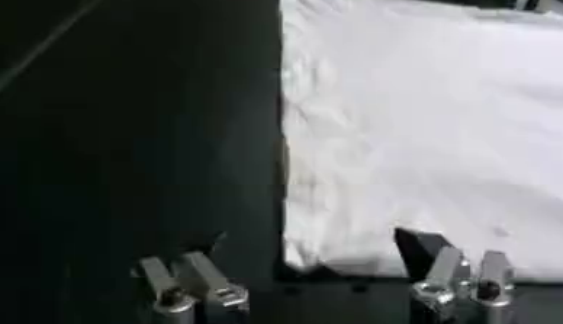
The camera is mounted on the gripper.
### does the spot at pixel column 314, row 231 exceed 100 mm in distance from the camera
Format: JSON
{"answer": true}

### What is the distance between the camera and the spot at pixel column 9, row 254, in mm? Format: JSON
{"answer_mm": 234}

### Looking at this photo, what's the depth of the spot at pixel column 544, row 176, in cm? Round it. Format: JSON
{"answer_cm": 32}

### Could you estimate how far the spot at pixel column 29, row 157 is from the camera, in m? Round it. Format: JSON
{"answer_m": 0.29}

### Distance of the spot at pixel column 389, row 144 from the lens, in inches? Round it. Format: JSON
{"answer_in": 13}

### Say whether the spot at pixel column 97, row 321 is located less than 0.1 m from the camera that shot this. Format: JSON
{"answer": false}

